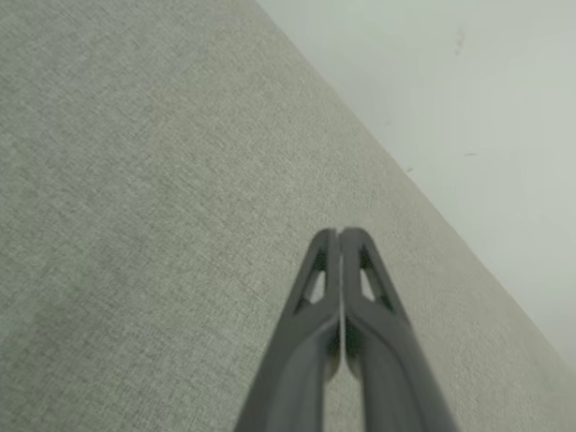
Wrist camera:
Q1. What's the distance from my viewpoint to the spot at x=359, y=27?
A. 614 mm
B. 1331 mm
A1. A

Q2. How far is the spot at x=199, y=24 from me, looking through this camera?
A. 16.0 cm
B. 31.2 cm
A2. B

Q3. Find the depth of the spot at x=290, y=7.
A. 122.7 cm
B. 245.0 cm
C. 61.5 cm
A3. C

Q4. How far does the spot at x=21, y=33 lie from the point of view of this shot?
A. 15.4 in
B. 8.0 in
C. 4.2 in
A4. B

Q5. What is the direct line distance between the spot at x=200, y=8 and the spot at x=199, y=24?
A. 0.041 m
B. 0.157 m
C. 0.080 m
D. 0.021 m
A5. D

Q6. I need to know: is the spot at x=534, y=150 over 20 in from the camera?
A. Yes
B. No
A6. A

